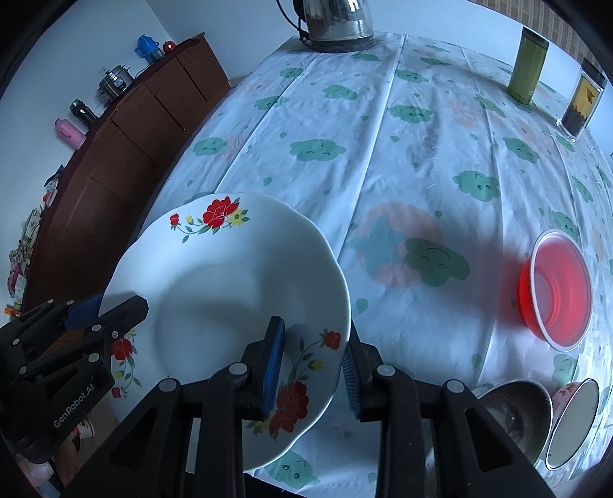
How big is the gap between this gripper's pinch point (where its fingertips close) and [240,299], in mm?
48

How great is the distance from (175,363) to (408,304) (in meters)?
0.194

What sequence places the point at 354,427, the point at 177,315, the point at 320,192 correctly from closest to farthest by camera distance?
the point at 177,315 → the point at 354,427 → the point at 320,192

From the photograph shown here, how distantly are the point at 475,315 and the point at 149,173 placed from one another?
2082 mm

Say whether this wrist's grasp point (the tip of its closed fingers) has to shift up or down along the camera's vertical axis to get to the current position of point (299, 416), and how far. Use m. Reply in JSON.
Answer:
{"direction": "down", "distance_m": 0.032}

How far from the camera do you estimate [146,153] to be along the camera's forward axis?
1370mm

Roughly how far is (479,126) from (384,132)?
163mm

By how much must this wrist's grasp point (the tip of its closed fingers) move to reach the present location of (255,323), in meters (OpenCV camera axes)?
(-0.033, -0.001, 0.006)

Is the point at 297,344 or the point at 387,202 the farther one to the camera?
the point at 387,202

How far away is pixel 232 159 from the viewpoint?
300 mm

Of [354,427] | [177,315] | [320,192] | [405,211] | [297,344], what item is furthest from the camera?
[320,192]

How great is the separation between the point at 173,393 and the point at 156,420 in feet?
0.043

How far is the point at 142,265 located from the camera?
0.147m

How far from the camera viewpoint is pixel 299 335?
0.387ft

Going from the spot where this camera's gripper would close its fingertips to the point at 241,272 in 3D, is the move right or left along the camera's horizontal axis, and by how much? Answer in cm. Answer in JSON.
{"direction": "left", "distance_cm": 4.5}

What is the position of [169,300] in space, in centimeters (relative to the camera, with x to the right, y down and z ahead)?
(-10.2, 2.6, 14.9)

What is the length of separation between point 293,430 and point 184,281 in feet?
0.403

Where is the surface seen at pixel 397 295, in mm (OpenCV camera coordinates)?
(79, 28, 200)

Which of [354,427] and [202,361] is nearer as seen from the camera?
[202,361]

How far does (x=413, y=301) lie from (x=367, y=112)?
0.265 metres

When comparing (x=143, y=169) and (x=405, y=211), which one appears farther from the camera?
(x=143, y=169)

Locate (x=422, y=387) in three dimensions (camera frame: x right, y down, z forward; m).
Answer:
(0.041, 0.045, 0.070)

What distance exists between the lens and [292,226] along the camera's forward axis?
13.6 centimetres

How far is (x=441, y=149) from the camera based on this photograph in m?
0.236

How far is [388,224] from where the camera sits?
22.2 centimetres

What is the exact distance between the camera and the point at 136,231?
1489mm

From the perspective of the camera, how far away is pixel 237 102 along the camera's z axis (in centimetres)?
35.8
